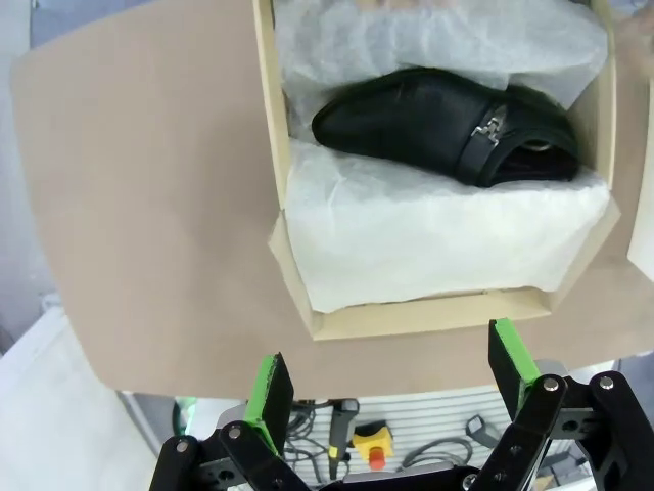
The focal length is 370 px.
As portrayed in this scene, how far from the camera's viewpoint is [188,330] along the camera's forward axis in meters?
0.529

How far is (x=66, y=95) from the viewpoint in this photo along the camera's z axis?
1.246 feet

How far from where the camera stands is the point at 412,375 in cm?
55.1

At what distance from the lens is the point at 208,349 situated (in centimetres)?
54.2

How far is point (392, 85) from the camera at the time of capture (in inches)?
12.07

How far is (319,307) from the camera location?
463 millimetres

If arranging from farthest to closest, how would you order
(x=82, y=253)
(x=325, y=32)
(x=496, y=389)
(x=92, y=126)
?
(x=496, y=389), (x=82, y=253), (x=92, y=126), (x=325, y=32)

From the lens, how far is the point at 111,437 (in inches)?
63.54

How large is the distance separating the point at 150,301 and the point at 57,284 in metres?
0.190

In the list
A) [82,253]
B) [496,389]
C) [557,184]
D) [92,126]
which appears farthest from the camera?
[496,389]

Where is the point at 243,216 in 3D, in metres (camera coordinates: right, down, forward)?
(-0.105, -0.043, 0.449)

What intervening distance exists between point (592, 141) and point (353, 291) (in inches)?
12.61

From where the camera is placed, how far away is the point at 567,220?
0.335 m

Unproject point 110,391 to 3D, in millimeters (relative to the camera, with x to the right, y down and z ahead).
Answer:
(-1186, 759, 1679)

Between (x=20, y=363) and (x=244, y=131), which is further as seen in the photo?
(x=20, y=363)

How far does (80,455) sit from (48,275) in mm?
924

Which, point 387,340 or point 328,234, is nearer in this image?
point 328,234

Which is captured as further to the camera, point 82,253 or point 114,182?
point 82,253

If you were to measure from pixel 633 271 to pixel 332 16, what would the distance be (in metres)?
0.581

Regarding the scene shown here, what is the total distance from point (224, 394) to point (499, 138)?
556 millimetres

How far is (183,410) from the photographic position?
767 millimetres

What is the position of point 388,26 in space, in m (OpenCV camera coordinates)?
(0.052, -0.196, 0.279)

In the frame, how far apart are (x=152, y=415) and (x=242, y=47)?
2146 millimetres
